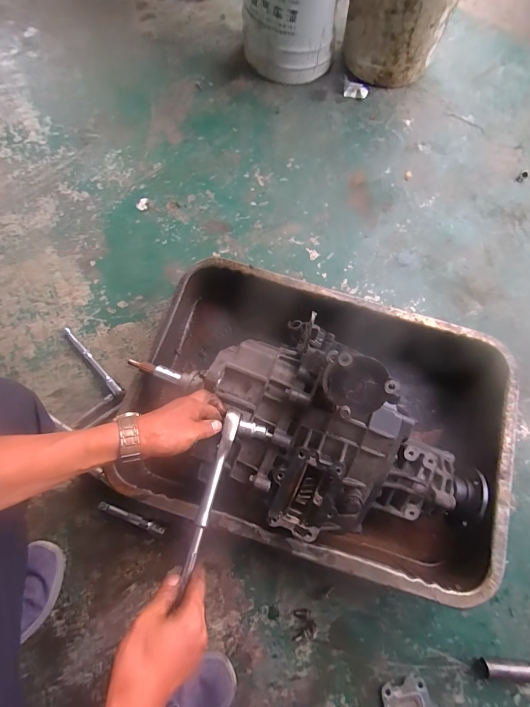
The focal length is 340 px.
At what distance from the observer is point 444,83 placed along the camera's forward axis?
0.919 m

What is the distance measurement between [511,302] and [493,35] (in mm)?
880

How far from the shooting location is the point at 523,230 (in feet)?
2.606

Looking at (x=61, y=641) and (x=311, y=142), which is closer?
(x=61, y=641)

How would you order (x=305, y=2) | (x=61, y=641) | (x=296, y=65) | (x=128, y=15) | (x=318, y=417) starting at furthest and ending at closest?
(x=128, y=15) > (x=296, y=65) > (x=305, y=2) > (x=61, y=641) > (x=318, y=417)

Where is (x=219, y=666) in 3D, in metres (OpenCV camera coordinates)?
(-0.071, 0.488, 0.530)

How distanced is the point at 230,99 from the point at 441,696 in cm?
129.6

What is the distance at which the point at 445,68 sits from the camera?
0.934 meters

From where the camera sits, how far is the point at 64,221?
78.4 centimetres

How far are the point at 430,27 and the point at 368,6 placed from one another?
15.1 cm

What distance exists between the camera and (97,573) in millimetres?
574

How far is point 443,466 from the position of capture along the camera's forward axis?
0.508 m

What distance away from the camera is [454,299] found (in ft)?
2.443

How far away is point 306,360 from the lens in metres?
0.482

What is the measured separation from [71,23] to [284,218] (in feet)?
2.851

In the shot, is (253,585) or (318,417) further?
(253,585)

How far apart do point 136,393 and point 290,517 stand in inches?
12.32

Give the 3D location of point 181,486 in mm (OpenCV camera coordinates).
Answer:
(-151, 241, 616)

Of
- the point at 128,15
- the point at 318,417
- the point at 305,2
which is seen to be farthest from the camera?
the point at 128,15

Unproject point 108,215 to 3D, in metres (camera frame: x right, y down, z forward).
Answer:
(-0.361, -0.318, 0.784)

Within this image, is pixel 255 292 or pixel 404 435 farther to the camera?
pixel 255 292

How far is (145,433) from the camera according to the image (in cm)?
36.7

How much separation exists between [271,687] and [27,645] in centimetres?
39.4
